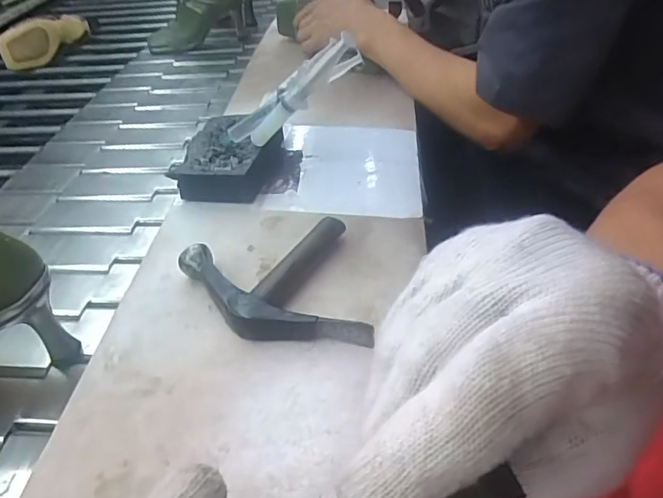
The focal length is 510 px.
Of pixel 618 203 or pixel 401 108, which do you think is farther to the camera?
pixel 401 108

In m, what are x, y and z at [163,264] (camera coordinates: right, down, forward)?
(-0.146, 0.014, 0.440)

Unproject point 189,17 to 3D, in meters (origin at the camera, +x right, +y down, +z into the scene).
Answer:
(-0.284, -0.464, 1.015)

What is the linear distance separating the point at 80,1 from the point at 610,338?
68.33 inches

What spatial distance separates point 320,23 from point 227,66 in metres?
0.29

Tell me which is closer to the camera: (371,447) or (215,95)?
(371,447)

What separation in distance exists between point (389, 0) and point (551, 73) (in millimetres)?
377

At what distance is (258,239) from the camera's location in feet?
1.52

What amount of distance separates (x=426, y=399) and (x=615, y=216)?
22.1 cm

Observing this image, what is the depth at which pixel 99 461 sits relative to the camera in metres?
0.31

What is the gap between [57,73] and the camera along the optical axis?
39.90 inches

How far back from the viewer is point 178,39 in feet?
3.45

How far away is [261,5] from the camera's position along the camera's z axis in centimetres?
121.9

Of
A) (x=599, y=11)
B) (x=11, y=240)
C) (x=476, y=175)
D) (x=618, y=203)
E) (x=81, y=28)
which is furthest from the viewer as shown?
(x=81, y=28)

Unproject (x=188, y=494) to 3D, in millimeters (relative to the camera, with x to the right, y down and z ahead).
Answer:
(-47, 80, 165)

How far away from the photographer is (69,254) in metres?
0.55

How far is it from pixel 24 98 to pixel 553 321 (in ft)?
3.34

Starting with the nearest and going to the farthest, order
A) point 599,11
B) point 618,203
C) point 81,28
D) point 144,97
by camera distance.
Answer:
point 618,203 → point 599,11 → point 144,97 → point 81,28

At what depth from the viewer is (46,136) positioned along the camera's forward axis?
79.8 cm

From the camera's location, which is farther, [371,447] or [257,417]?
[257,417]

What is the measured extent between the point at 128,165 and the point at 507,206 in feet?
1.75

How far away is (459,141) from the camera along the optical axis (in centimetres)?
64.1

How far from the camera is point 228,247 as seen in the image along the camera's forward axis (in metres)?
0.45
